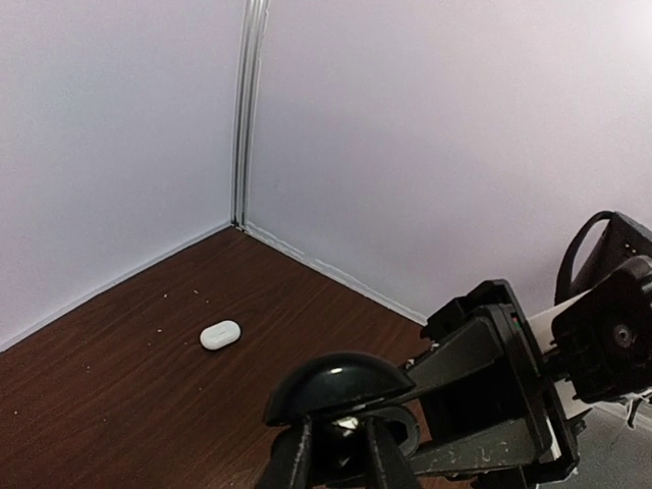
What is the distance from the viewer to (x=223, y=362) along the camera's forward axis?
487 millimetres

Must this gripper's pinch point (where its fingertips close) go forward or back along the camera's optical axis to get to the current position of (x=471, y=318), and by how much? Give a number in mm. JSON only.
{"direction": "forward", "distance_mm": 50}

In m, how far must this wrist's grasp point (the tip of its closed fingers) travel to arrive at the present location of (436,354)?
0.05

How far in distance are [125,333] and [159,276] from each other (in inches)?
6.15

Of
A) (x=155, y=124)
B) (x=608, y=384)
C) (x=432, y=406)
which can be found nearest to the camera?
(x=608, y=384)

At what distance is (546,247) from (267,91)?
0.63m

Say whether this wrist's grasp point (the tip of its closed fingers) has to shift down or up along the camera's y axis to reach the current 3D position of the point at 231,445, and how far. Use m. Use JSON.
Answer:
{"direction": "down", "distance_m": 0.190}

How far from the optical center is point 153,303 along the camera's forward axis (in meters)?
0.56

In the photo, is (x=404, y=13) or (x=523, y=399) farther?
(x=404, y=13)

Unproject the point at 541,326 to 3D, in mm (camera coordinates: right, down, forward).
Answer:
(93, 32, 134)

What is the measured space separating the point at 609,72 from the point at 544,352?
48.7 centimetres

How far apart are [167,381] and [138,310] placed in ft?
0.55

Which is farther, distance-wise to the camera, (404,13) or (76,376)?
(404,13)

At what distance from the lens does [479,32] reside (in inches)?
16.81

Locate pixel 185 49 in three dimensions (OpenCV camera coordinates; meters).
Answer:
(-0.280, -0.387, 0.525)

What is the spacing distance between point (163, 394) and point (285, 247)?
0.46m

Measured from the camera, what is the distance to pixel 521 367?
12.2cm

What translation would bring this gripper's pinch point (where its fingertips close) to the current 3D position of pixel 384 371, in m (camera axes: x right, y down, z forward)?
(0.013, -0.019, 0.003)

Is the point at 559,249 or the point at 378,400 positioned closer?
the point at 378,400

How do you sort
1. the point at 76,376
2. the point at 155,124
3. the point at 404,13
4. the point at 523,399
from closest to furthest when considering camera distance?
1. the point at 523,399
2. the point at 76,376
3. the point at 404,13
4. the point at 155,124

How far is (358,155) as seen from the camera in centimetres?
63.0

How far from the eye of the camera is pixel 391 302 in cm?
69.8

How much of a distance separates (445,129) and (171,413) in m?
0.60

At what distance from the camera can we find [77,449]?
0.31m

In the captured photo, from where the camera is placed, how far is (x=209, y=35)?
0.55 metres

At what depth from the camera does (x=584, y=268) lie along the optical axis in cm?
16.2

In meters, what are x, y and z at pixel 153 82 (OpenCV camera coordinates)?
(-0.325, -0.310, 0.503)
